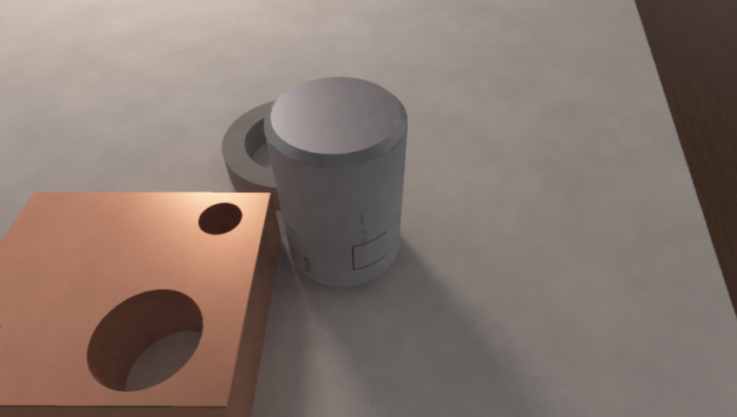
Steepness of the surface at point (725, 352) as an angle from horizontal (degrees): 0
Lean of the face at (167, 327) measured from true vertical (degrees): 0
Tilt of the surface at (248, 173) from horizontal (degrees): 0
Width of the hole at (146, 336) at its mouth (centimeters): 5.3
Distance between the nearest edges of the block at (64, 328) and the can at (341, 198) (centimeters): 0.7
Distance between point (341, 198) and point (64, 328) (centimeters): 14.8
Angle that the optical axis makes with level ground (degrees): 47
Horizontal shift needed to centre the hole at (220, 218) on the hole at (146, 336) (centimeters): 7.8
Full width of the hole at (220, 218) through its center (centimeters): 2.6
